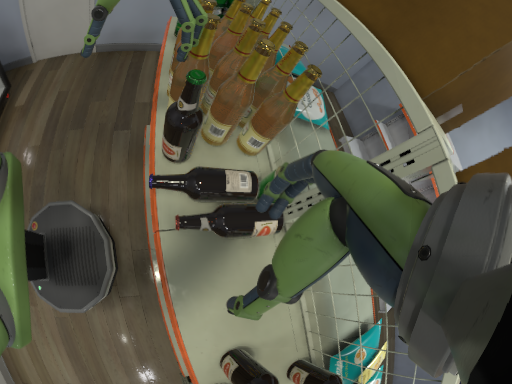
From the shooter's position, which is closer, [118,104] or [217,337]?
[217,337]

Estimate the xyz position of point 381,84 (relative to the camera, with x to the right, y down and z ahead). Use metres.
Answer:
(1.791, -1.534, 2.158)

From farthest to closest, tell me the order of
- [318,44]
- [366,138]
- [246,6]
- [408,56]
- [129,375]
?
[366,138] > [318,44] > [129,375] > [246,6] > [408,56]

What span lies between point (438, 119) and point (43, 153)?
2.056 m

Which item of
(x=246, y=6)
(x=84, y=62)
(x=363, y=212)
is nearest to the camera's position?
(x=363, y=212)

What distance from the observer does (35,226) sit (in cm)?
59.4

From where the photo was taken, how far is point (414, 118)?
0.573 feet

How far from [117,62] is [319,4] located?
217.8 centimetres

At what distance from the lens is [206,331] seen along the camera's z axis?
322 millimetres

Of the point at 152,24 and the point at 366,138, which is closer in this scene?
the point at 152,24

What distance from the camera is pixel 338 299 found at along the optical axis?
1.609 feet

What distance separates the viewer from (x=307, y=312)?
0.426 meters

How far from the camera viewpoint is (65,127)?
39.75 inches

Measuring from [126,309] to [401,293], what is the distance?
1.428 meters

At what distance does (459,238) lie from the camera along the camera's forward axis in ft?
0.083

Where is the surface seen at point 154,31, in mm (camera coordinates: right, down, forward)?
(-1032, -1632, 1371)

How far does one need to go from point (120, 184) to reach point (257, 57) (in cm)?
130.5

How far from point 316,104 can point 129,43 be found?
6.957 ft

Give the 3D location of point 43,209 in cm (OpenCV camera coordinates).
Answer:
(-119.1, 9.8, 65.3)

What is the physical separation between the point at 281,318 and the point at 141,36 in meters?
2.465

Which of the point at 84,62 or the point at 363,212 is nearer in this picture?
the point at 363,212

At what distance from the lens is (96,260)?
2.472 ft

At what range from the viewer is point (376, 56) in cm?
19.9
